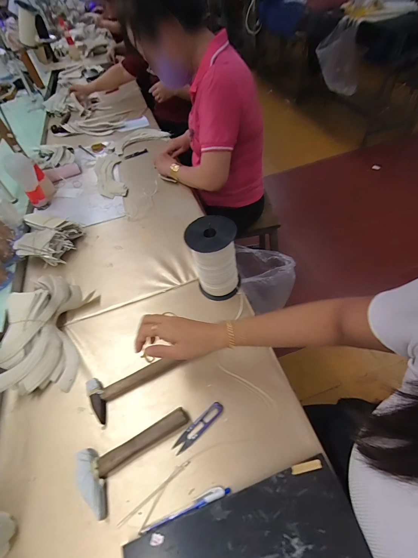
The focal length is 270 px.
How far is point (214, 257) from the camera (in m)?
0.515
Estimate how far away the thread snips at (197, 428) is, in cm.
44.9
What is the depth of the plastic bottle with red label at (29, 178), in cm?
87.6
